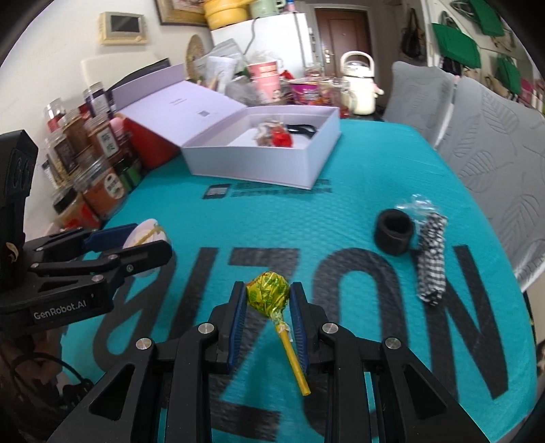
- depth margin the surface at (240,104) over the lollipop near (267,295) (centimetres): 32.6
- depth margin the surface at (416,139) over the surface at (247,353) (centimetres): 17.4
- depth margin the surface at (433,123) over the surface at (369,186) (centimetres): 19.6
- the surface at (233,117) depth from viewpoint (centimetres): 41.0
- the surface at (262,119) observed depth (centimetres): 44.4
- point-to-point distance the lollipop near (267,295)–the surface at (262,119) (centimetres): 45.1
